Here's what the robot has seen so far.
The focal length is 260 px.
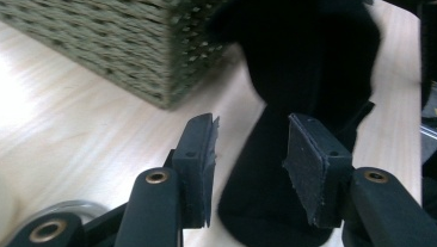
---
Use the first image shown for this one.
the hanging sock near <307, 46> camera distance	121 mm
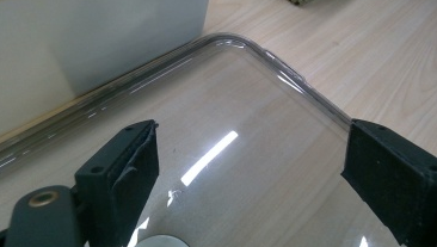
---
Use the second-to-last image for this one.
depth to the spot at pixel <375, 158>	209 mm
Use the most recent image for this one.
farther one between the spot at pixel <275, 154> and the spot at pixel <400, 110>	the spot at pixel <400, 110>
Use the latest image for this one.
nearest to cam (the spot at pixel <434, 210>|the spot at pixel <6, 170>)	the spot at pixel <434, 210>
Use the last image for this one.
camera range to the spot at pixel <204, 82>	179 mm
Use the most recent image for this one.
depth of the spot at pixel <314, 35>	228 mm
